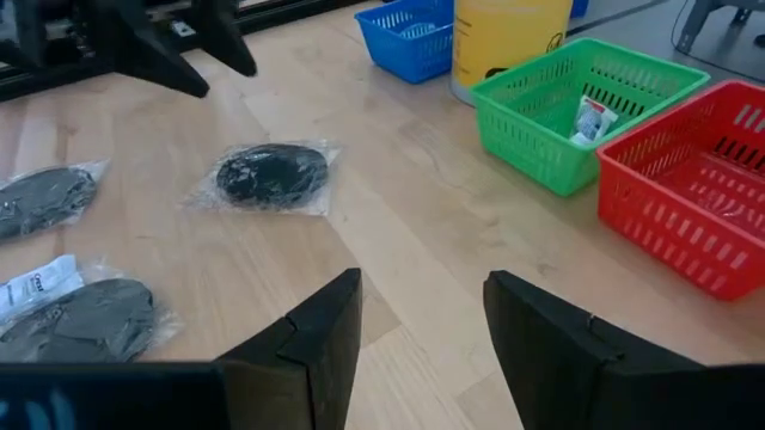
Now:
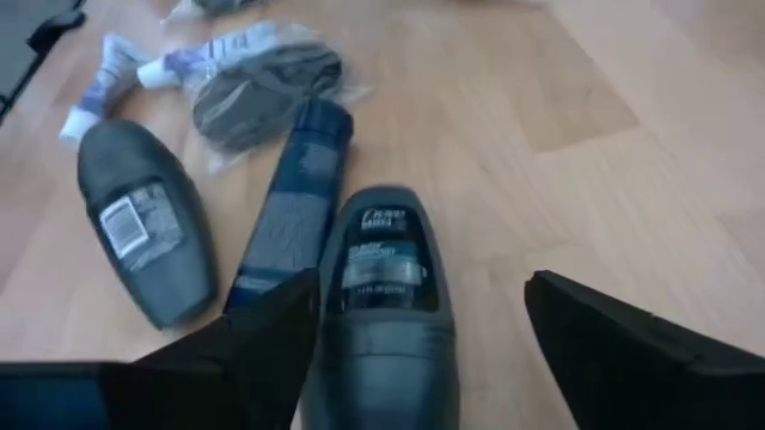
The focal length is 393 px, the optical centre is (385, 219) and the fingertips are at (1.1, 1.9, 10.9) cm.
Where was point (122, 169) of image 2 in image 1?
out of view
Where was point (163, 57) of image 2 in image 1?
out of view
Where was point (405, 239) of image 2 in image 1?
out of view
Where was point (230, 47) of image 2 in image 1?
[20, 294]
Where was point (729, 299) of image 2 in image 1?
out of view
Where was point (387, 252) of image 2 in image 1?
out of view
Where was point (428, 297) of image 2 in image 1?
out of view
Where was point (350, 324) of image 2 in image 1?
out of view
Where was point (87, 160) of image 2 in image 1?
out of view
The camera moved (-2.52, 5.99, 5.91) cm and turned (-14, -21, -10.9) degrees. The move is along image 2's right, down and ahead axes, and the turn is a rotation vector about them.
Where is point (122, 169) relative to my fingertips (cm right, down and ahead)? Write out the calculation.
In image 1: out of view, so can't triangulate
Depth ≈ 17.6 cm
Right of the camera = (x - centre x) * depth / focal length = (122 - 385) * 17.6 / 393 = -11.8 cm
Down from the camera = (y - centre y) * depth / focal length = (169 - 219) * 17.6 / 393 = -2.2 cm
From the fingertips = (right, down, depth) - fingertips = (-11.8, -2.2, 17.6) - (1.1, 1.9, 10.9) = (-12.9, -4.1, 6.7) cm
If I closed now, would that point be between the fingertips? no
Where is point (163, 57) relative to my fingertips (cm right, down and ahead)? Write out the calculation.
In image 1: out of view, so can't triangulate
Depth ≈ 27.4 cm
Right of the camera ≈ -15.7 cm
Down from the camera ≈ -11.4 cm
From the fingertips = (right, down, depth) - fingertips = (-15.7, -11.4, 27.4) - (1.1, 1.9, 10.9) = (-16.8, -13.3, 16.5) cm
If I closed now, would that point be between the fingertips? no
